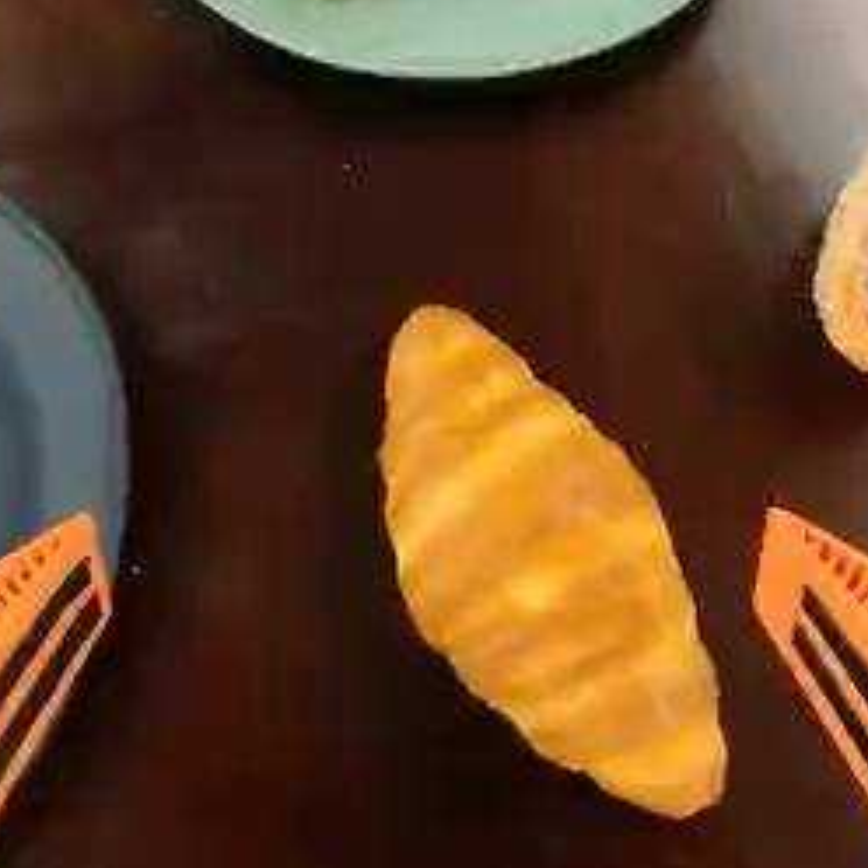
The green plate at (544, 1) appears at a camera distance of 12.3in.
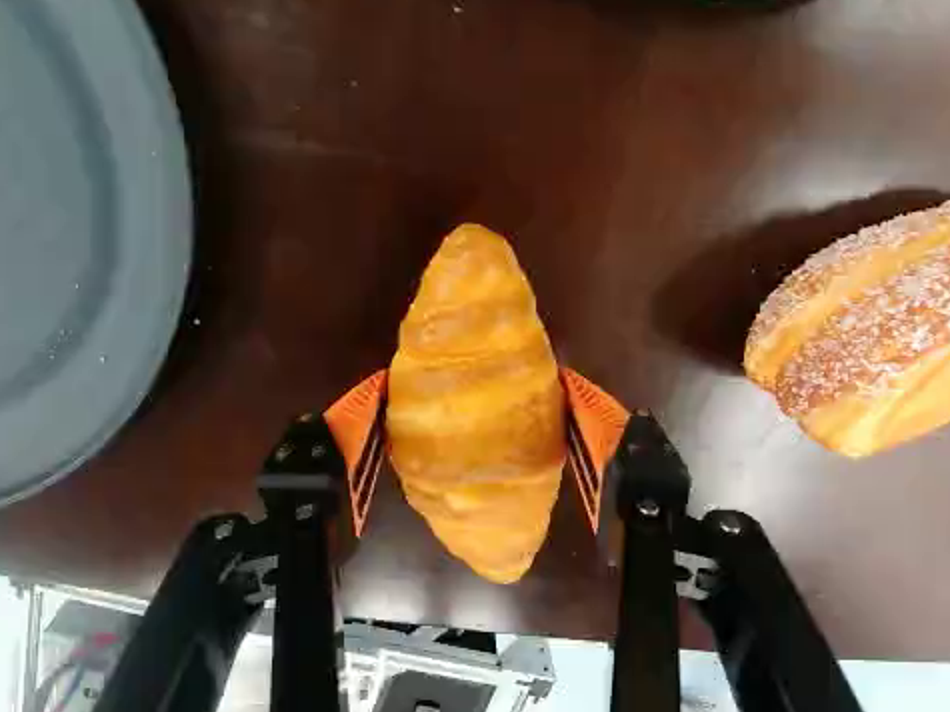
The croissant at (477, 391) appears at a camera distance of 6.1in.
